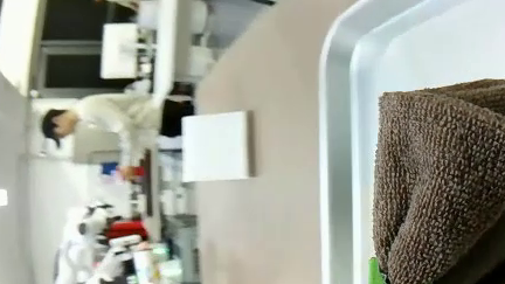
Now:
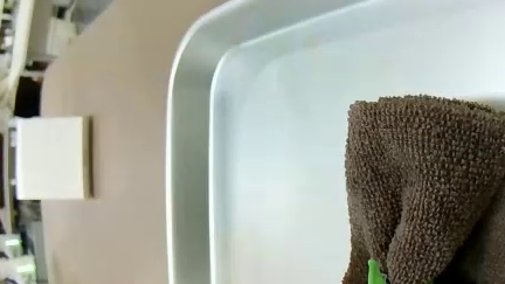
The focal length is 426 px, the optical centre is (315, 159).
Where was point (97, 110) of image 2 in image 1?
[256, 106]
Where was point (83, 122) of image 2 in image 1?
[245, 115]
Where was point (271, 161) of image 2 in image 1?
hidden
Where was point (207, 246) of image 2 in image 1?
[352, 184]
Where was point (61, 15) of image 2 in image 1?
[197, 42]
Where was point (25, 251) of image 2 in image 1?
[171, 257]
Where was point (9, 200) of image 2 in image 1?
[157, 211]
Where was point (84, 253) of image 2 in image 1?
[242, 228]
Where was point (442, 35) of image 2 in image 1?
[494, 5]
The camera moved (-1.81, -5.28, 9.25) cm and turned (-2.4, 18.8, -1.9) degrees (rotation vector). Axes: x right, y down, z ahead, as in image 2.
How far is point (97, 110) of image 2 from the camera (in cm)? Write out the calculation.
Same point in image 1: (256, 106)
Lens distortion: too large to triangulate
Depth ≈ 47.1 cm
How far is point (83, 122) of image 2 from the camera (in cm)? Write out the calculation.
Same point in image 1: (245, 115)
Lens distortion: too large to triangulate
Depth ≈ 48.5 cm
